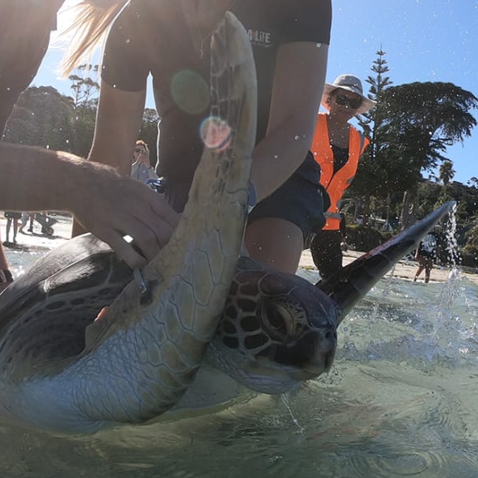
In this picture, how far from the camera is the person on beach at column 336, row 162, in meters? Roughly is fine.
4.45m

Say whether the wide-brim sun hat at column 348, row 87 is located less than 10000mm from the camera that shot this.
Yes

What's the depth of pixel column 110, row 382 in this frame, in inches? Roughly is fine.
55in

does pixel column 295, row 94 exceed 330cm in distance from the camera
No

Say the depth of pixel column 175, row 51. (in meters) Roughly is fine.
2.04m

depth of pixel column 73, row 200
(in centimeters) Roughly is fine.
139cm

